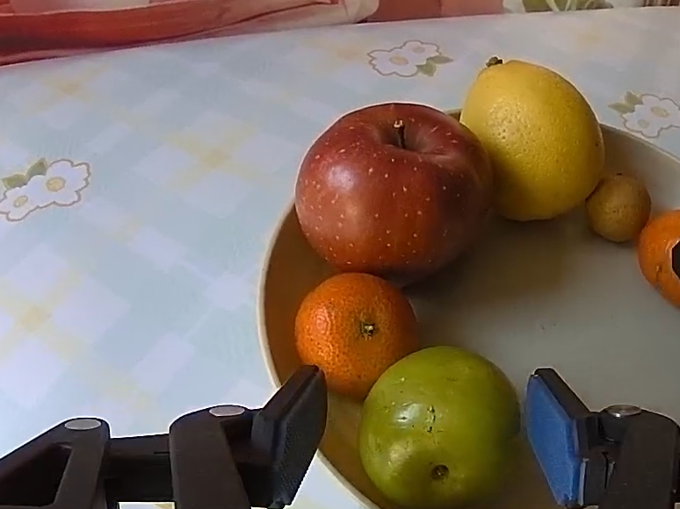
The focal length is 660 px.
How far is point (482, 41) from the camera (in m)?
0.363
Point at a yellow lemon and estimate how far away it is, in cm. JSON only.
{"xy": [535, 139], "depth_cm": 22.1}
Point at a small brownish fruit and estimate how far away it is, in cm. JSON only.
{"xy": [618, 206], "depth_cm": 23.7}
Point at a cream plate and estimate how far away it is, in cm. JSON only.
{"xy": [611, 334], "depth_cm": 21.7}
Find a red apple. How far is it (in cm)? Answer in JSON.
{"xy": [393, 189], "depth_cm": 18.5}
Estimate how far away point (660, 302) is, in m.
0.228
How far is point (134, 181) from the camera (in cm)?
25.4
